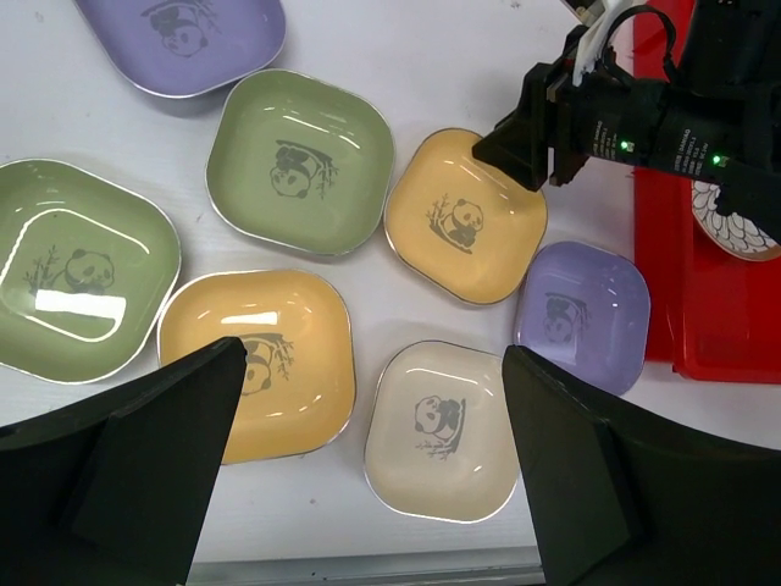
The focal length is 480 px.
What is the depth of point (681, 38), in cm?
46.3
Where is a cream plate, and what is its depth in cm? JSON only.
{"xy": [446, 427], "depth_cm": 43.5}
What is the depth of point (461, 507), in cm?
41.3
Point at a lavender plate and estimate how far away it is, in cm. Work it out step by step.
Pixel: (583, 315)
Edges: (523, 286), (647, 337)
Span in pixels = sqrt((647 - 523)**2 + (337 - 286)**2) = 134 px
True span ~ 13.5 cm
Distance = focal length * true span / span in pixels = 480 * 13.5 / 134 = 48.4 cm
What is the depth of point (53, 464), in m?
0.067
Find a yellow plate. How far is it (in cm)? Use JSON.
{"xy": [262, 360], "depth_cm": 39.4}
